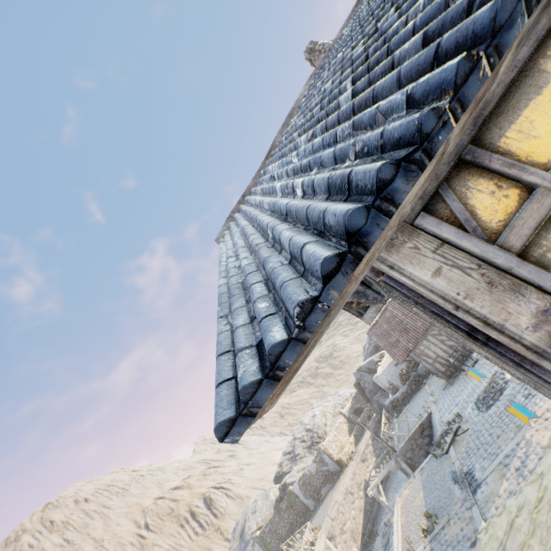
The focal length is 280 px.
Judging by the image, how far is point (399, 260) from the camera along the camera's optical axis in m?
1.48

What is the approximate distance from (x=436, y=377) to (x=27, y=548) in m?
96.1

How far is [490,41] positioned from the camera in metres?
0.86

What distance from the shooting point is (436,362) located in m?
18.9

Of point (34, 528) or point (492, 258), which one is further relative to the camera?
point (34, 528)

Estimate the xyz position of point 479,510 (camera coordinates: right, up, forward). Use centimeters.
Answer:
(653, -752, 880)

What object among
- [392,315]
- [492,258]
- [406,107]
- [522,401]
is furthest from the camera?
[392,315]

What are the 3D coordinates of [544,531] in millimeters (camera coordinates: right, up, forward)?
(2872, -2735, 2941)

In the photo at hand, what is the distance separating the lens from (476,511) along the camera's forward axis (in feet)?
28.9

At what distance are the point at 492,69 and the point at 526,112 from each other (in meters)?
0.64

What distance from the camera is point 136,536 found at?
57.7 metres

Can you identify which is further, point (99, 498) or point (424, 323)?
point (99, 498)

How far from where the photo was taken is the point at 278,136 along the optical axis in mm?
5070

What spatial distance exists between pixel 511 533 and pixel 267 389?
4428mm

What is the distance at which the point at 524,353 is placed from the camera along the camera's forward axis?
4.17 ft

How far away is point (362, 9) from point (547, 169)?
14.3 ft

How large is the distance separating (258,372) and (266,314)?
27 centimetres

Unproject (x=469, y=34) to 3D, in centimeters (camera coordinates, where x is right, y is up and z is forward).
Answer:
(65, 81, 92)

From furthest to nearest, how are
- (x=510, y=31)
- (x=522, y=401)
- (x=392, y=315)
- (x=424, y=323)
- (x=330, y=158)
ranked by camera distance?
(x=392, y=315), (x=424, y=323), (x=522, y=401), (x=330, y=158), (x=510, y=31)

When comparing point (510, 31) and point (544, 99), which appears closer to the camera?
point (510, 31)

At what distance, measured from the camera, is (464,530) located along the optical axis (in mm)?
8844

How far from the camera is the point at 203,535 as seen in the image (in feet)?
168

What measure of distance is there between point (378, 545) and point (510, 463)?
18326mm
